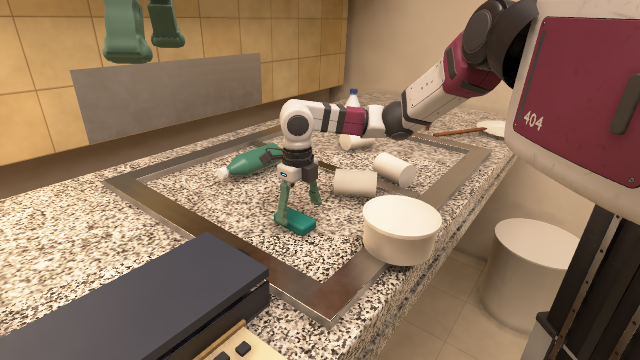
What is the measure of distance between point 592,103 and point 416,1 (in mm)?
1838

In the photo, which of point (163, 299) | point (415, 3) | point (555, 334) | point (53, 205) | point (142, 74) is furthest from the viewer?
point (415, 3)

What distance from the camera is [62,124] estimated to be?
3.690 feet

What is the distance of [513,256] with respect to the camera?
1.595 meters

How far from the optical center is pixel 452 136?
145.3 centimetres

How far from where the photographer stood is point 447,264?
2.148 metres

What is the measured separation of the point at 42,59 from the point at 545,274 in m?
2.011

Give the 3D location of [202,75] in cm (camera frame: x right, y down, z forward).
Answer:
(-49.2, -43.8, 147.5)

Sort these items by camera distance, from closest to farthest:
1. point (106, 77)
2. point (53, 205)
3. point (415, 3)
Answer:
point (53, 205)
point (106, 77)
point (415, 3)

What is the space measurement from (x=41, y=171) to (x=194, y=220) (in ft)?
2.746

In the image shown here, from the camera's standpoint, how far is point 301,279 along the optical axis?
0.627 m

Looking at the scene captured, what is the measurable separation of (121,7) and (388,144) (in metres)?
1.172

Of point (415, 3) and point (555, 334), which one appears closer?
point (555, 334)

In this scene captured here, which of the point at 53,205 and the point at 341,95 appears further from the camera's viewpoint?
the point at 341,95

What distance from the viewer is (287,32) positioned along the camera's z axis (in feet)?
5.883

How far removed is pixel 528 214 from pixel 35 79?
2.230m

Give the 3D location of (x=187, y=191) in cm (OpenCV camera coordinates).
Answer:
(-35.8, 3.1, 95.0)

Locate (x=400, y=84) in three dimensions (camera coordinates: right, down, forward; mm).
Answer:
(488, -579, 2135)

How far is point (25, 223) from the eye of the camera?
2.592 feet

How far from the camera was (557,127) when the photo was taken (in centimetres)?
38.5

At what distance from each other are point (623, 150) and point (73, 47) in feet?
4.419

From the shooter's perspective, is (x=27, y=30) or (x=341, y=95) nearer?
(x=27, y=30)

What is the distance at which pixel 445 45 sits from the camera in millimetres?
1907
